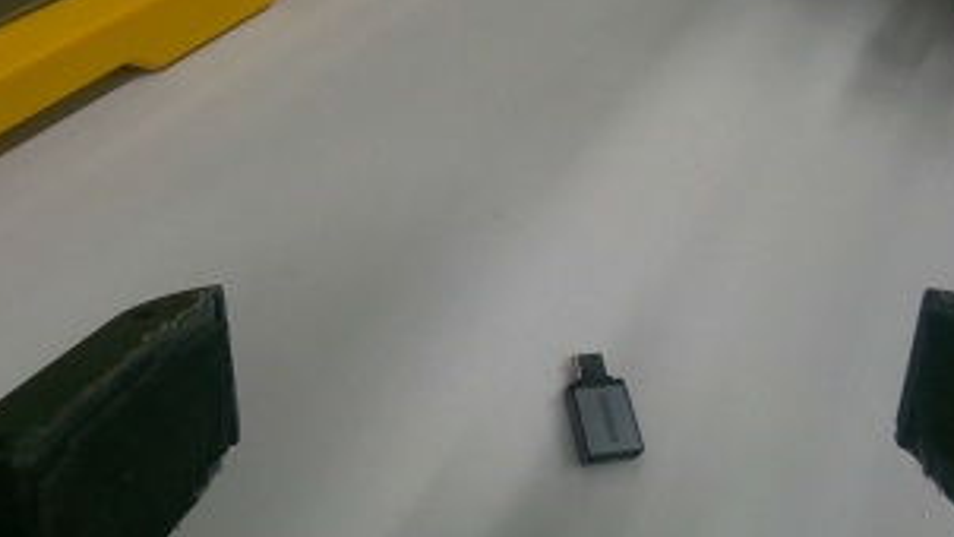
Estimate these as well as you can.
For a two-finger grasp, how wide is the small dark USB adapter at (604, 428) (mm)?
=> Around 15 millimetres
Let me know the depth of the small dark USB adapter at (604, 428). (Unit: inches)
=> Around 6.3 inches
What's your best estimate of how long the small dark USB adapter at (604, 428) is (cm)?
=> Around 2.6 centimetres
